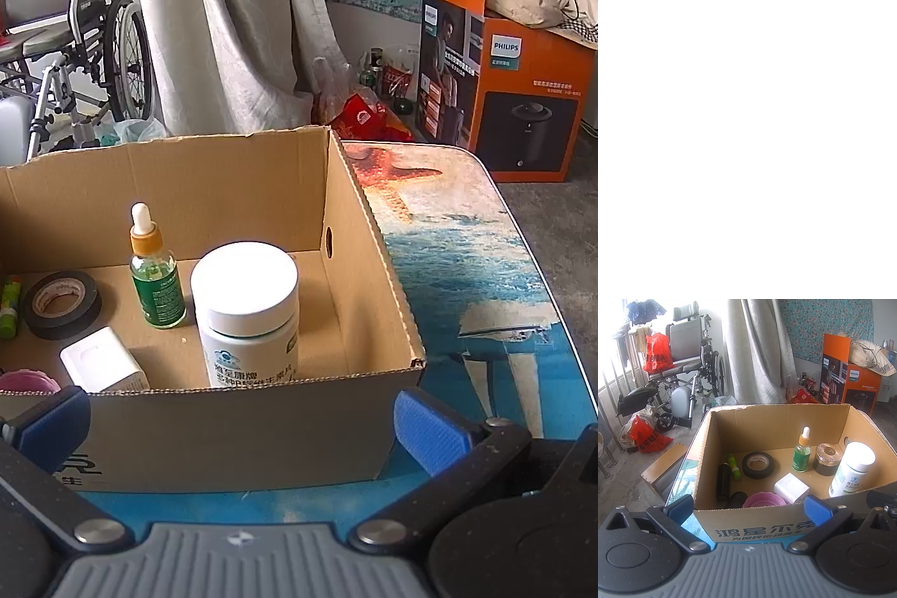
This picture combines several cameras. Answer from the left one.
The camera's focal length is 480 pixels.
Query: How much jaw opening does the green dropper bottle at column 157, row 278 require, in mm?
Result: ~33 mm.
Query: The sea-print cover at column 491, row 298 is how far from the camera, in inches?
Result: ~14.0 in.
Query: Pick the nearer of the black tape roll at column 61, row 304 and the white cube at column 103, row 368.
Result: The white cube.
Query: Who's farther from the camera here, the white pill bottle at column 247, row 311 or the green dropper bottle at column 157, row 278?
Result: The green dropper bottle.
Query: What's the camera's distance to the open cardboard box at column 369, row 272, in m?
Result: ~0.253 m.
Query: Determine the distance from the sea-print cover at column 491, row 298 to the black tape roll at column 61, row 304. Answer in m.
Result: ~0.355 m.
